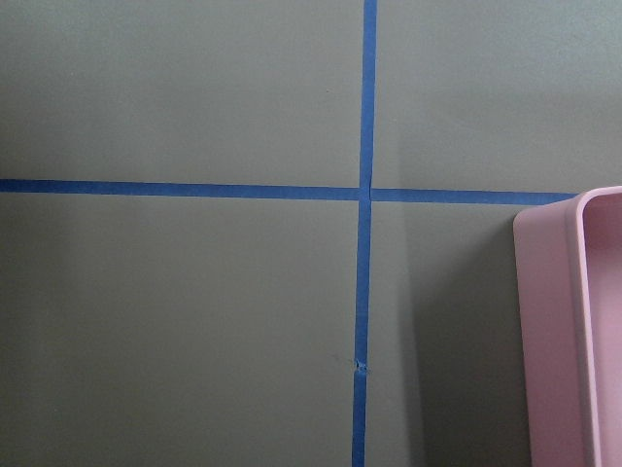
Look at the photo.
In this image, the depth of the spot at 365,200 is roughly 353 mm.
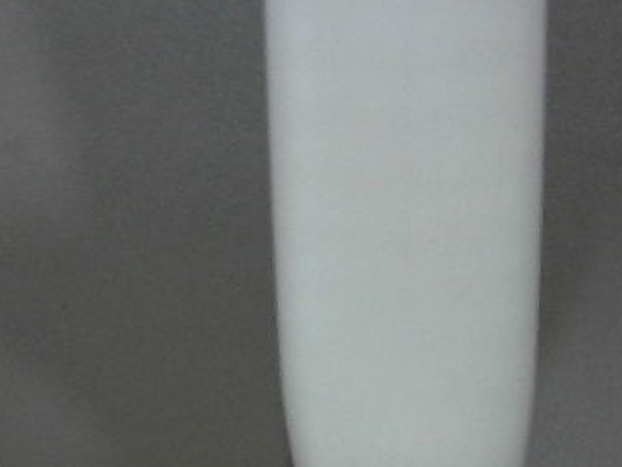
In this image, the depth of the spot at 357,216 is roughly 113 mm.
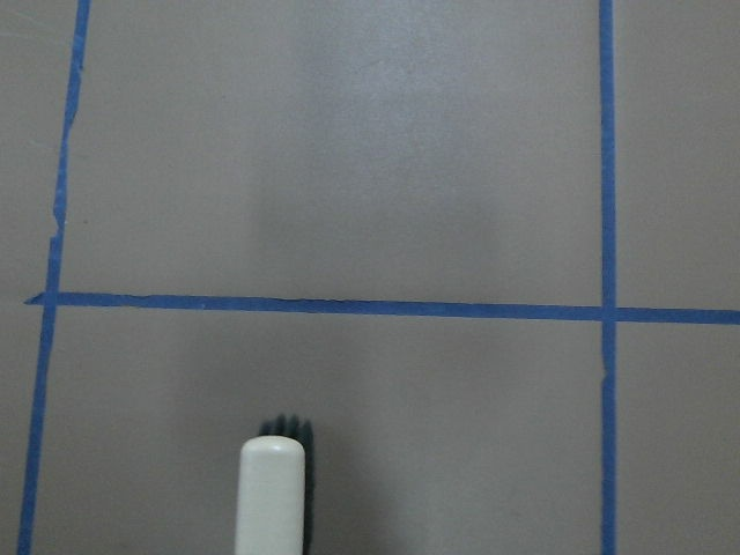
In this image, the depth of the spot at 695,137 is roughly 384 mm.
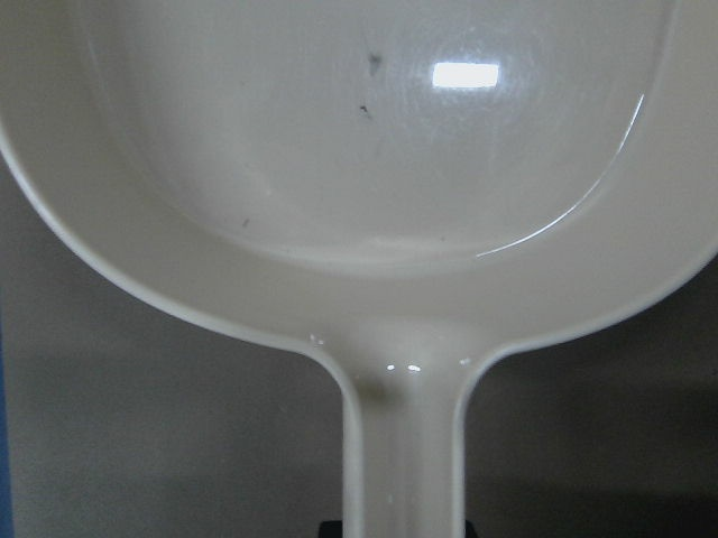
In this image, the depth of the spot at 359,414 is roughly 140 mm.
